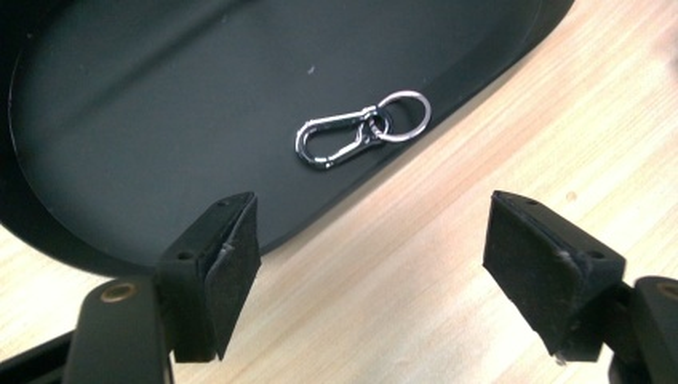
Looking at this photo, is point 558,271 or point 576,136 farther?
point 576,136

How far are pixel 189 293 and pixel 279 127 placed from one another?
114 millimetres

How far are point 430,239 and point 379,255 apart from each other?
0.028 meters

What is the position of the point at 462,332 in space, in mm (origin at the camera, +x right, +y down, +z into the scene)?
(62, 70, 174)

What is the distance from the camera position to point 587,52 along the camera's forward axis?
19.9cm

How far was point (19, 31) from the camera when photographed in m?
0.152

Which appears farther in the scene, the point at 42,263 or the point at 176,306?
the point at 42,263

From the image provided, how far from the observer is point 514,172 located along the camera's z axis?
186mm

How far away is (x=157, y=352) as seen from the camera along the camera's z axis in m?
0.051

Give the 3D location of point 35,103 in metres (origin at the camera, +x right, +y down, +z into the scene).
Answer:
(-0.135, -0.040, 0.153)

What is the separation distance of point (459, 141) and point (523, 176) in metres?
0.041

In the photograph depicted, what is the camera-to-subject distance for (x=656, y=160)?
20.0 cm

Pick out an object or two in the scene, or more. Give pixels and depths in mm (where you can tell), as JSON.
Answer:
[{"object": "silver carabiner clip", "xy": [339, 138], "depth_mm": 172}, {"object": "key ring", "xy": [405, 116]}, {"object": "black oval tray", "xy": [160, 96], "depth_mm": 161}]

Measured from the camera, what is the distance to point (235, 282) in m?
0.082

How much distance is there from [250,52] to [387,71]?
69 mm

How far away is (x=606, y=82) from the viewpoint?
7.85 inches

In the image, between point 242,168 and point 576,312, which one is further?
point 242,168

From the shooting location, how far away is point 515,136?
0.187 m
